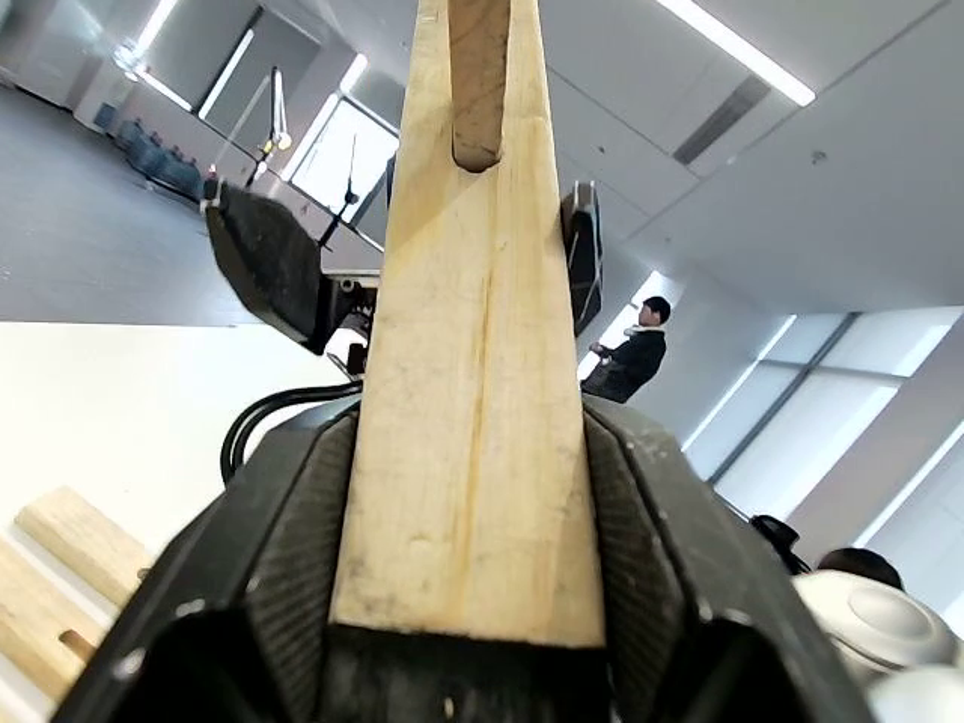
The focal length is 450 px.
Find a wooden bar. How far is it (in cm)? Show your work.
Pixel: (476, 21)
Edge pixels: (452, 85), (505, 85)
Apparent size = 505 − 452 = 53 px
Physical size ≈ 1.2 cm
Distance = focal length × physical size ÷ apparent size = 450 × 1.2 ÷ 53 = 10.2 cm
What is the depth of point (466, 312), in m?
0.092
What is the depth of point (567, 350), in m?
0.089
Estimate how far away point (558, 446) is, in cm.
7.7
